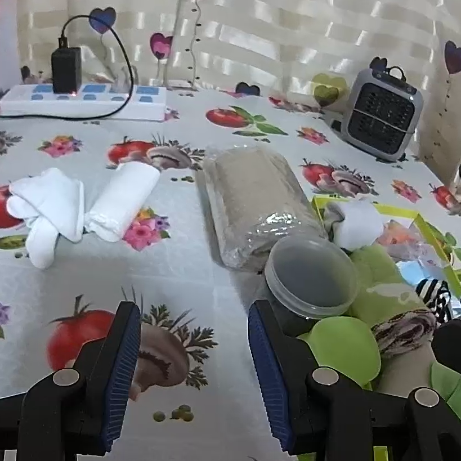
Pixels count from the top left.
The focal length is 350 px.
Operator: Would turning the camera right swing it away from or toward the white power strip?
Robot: away from
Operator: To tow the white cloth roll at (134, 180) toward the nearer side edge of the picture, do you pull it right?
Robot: no
